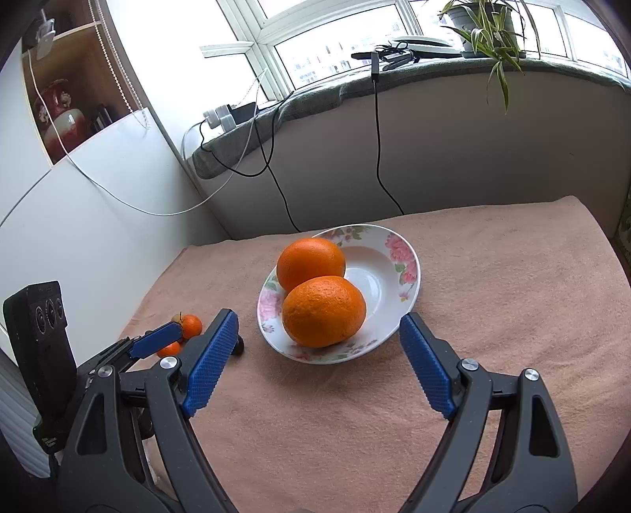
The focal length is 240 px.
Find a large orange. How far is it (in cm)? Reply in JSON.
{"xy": [325, 310], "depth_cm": 17.5}
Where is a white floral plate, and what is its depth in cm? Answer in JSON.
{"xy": [382, 264], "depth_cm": 26.2}
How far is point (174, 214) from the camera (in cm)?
55.1
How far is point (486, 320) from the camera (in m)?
0.174
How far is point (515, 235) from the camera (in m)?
0.217
